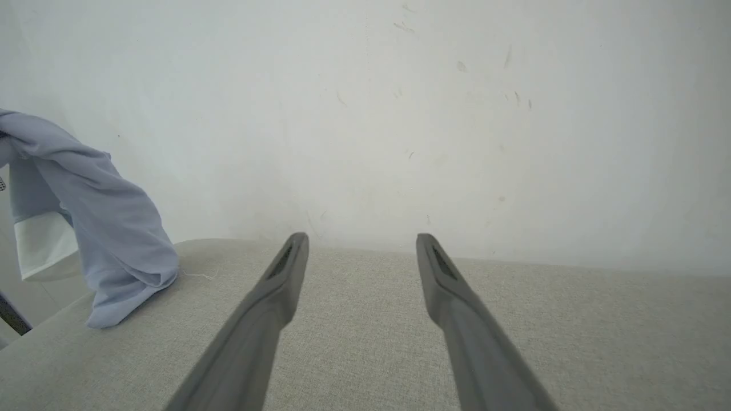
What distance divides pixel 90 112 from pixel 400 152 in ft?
2.741

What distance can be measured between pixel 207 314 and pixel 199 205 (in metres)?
0.494

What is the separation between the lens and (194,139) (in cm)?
64.0

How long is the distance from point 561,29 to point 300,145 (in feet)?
1.451

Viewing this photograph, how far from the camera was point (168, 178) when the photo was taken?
73.0cm

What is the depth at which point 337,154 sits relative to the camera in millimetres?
536

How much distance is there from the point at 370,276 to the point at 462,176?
234 mm

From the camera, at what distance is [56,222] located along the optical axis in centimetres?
76.6

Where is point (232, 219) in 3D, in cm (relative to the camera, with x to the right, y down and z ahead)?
(-33.5, 3.2, 72.0)

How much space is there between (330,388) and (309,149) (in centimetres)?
42.0

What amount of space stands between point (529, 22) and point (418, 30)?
144mm

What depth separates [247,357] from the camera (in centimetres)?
6.7

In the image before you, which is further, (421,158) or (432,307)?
(421,158)

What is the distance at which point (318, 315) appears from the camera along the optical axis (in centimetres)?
31.3

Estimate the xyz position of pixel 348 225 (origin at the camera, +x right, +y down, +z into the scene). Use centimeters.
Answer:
(-3.3, 4.1, 60.4)

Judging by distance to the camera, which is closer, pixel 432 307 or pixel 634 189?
pixel 432 307

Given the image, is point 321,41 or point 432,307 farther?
point 321,41

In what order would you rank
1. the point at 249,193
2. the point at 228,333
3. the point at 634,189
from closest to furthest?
the point at 228,333
the point at 634,189
the point at 249,193

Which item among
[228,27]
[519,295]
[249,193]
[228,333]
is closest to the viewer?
[228,333]

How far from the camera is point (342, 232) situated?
24.31 inches

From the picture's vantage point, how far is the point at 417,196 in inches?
20.45

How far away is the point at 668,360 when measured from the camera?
0.226 m

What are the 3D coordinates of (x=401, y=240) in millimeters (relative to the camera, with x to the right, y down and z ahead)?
(76, 68, 574)
